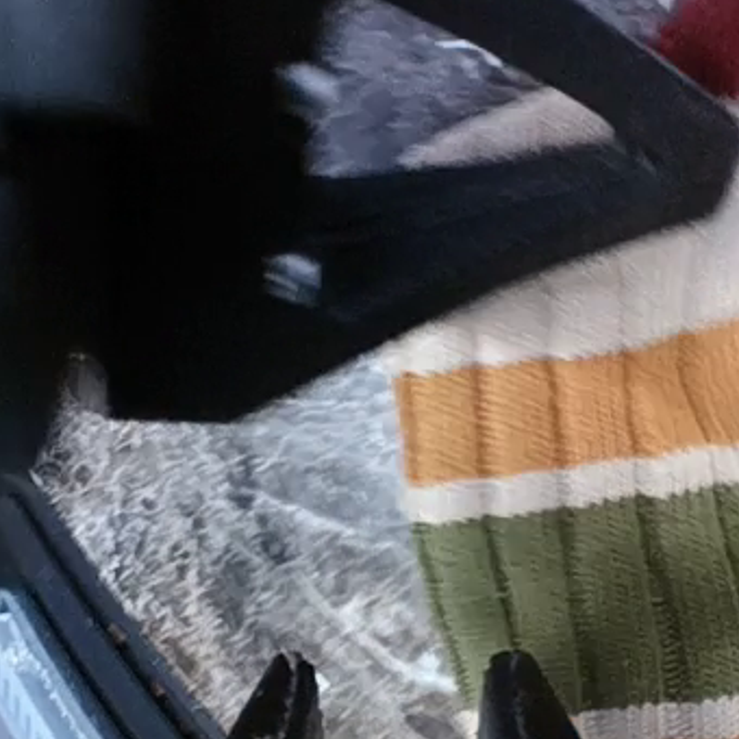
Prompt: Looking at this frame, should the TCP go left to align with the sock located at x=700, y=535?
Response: no

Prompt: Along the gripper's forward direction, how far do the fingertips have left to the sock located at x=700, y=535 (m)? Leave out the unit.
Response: 0.027

